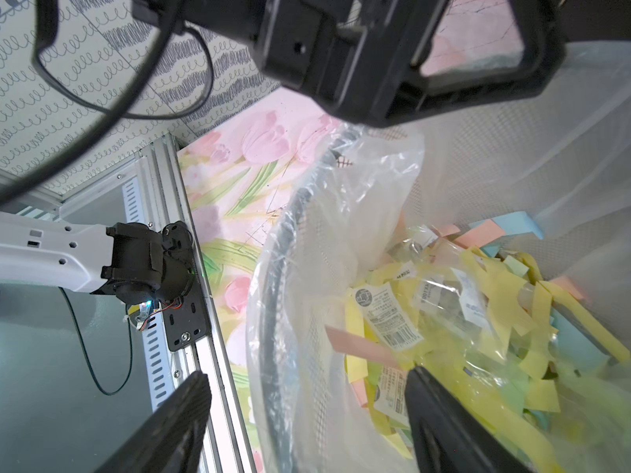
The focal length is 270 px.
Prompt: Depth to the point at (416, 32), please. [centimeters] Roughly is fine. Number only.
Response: 6

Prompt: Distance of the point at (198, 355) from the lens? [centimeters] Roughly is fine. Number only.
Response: 40

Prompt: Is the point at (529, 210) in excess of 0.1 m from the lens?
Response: Yes

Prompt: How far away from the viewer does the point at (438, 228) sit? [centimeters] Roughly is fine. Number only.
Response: 27

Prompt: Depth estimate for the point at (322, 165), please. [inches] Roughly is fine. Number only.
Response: 5

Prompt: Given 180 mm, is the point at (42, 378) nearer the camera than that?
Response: No

